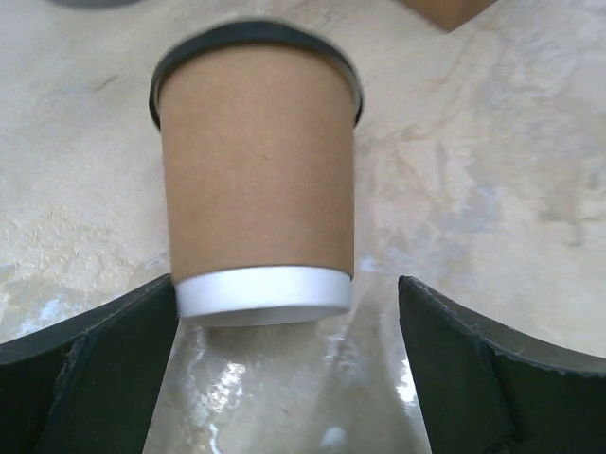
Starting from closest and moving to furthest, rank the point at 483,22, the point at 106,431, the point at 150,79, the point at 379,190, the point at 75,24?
the point at 106,431 → the point at 379,190 → the point at 150,79 → the point at 75,24 → the point at 483,22

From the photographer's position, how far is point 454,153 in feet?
0.711

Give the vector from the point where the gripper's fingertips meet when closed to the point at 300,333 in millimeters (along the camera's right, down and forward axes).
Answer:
(4, 21, 14)

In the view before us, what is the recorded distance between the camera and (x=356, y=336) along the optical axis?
16.4 cm

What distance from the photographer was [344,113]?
0.458 ft

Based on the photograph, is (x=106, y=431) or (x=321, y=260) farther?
(x=321, y=260)

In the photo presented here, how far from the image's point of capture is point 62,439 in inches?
2.96

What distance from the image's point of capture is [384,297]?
17.3 centimetres

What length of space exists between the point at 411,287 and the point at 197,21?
241 mm

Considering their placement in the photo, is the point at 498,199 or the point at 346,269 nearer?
the point at 346,269

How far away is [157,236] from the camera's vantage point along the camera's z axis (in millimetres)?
180

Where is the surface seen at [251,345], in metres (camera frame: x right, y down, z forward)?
(-0.025, 0.050, 0.159)

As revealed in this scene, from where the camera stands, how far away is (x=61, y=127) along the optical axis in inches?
8.19

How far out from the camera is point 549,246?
192mm

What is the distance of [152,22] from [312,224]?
22.9 cm

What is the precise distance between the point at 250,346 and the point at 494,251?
130mm

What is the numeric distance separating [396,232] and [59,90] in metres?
0.216

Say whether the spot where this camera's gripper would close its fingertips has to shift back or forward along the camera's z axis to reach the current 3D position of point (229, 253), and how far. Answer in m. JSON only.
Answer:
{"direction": "back", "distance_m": 0.039}

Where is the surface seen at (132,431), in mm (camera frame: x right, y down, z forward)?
(-51, 58, 105)

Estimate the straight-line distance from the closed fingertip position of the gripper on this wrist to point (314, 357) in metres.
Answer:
0.034

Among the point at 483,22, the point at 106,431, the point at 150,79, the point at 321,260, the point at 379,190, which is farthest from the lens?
the point at 483,22

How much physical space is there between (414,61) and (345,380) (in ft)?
0.698

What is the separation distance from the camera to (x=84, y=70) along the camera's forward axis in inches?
9.05

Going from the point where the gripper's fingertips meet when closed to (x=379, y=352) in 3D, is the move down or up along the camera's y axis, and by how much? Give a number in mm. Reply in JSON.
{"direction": "down", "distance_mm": 29}

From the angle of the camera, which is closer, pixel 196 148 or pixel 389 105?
pixel 196 148

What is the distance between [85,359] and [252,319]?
0.182ft

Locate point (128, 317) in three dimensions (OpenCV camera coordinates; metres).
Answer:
(-0.051, 0.025, 0.104)
